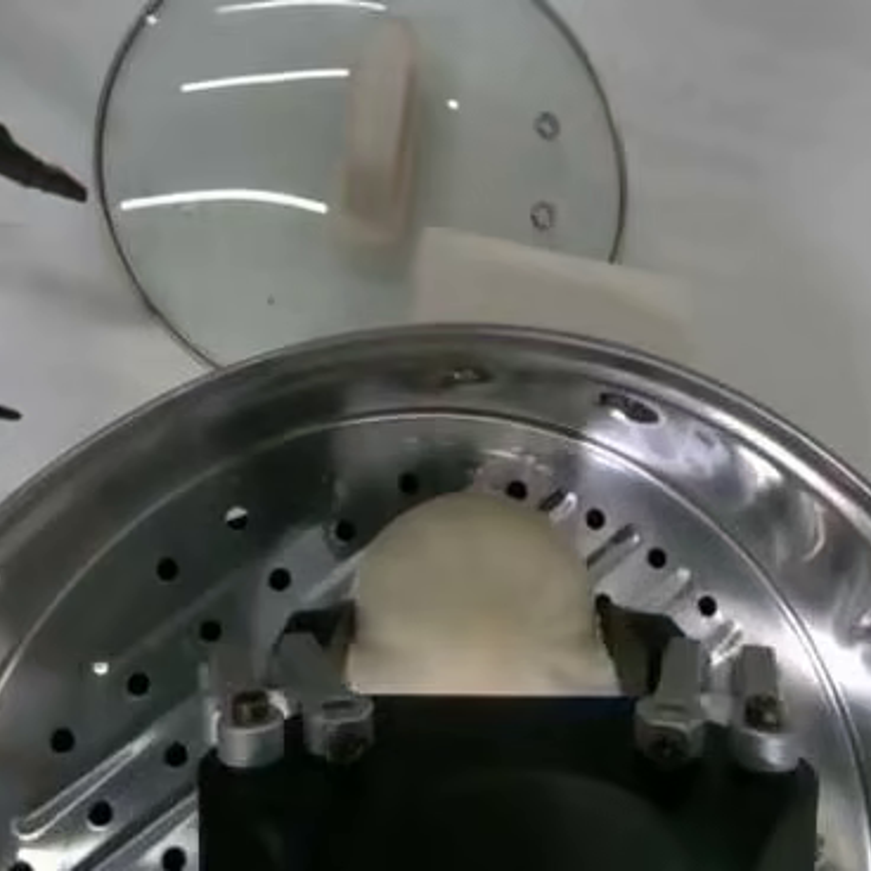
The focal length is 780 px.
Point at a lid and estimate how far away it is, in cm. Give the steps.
Location: (223, 117)
Edges: (103, 203), (596, 90)
Apparent size = √((596 - 103)² + (203 - 90)²) = 506 px
Physical size ≈ 27.9 cm
Depth = focal length × physical size / apparent size = 780 × 27.9 / 506 = 43.0 cm
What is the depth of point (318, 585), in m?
0.253
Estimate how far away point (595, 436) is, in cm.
22.8
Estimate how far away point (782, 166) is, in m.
0.461
